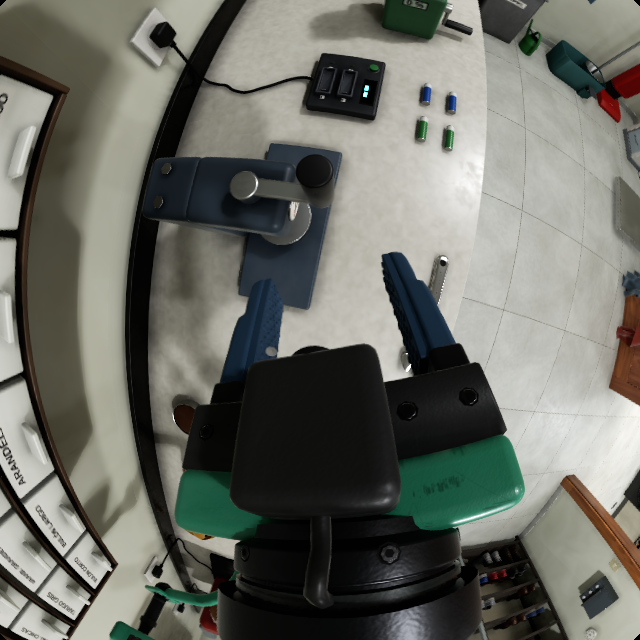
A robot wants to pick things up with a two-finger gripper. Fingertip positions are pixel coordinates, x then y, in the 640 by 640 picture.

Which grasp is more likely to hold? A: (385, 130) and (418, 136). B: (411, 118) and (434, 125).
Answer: B

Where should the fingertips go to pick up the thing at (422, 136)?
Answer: [[411, 127], [432, 133]]

